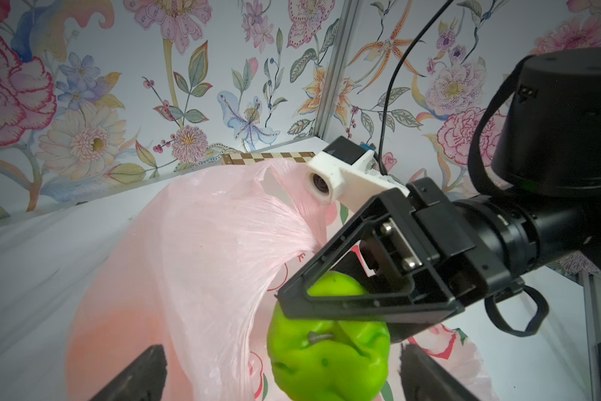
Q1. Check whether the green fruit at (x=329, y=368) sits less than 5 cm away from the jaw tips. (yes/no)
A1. yes

